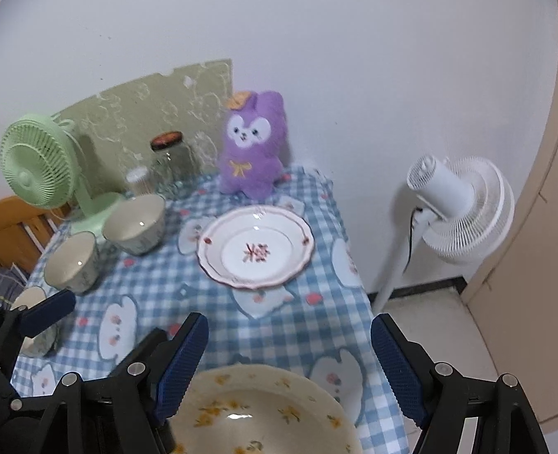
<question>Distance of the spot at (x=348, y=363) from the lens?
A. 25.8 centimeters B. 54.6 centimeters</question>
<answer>A.</answer>
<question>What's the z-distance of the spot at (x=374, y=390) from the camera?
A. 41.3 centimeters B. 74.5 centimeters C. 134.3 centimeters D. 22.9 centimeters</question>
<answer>D.</answer>
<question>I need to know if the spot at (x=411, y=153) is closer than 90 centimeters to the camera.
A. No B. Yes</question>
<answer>B.</answer>
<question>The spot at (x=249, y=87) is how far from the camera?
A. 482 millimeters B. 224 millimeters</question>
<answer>A.</answer>
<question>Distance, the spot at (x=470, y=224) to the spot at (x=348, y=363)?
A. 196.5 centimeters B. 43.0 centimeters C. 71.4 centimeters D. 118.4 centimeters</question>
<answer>B.</answer>
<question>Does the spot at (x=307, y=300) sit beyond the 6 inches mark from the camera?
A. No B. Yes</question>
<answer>B.</answer>
